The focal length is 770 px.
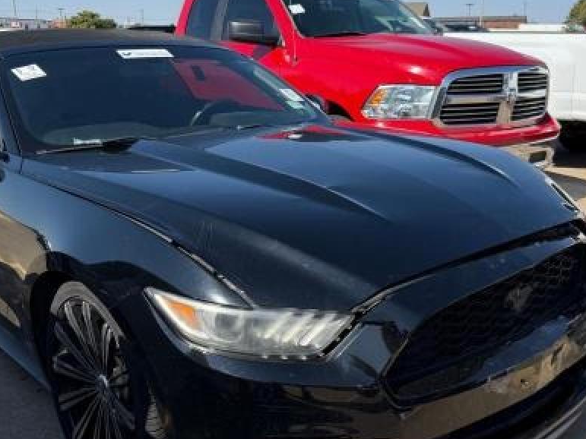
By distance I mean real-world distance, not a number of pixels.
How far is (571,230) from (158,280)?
1.49 m

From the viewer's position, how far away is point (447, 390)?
2.16 m

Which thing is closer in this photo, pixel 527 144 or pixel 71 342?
pixel 71 342

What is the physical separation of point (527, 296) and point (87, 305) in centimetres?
146

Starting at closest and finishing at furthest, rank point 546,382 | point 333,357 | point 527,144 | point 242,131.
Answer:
point 333,357 → point 546,382 → point 242,131 → point 527,144

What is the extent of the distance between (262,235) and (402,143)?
1.33m

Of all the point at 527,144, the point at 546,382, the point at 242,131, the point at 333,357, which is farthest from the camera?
the point at 527,144

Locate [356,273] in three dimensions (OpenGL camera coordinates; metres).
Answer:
(0.18, -0.15, -2.16)

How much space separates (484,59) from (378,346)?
453 centimetres

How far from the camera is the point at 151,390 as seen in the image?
232 centimetres

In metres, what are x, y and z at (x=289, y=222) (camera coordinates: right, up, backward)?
(-0.01, -0.01, -2.36)

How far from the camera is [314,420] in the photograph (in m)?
2.09

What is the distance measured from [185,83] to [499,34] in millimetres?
6729

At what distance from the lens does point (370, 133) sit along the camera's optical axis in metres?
3.67

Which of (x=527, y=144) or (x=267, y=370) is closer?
(x=267, y=370)

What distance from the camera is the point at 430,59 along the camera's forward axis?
593cm

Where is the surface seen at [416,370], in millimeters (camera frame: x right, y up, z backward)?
(347, -423, -2133)

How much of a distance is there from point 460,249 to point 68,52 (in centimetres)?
233

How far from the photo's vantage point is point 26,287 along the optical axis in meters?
2.93

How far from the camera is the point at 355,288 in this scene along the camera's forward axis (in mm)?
2130

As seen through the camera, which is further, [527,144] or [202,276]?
[527,144]

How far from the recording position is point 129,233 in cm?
246

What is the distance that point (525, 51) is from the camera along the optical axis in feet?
30.1
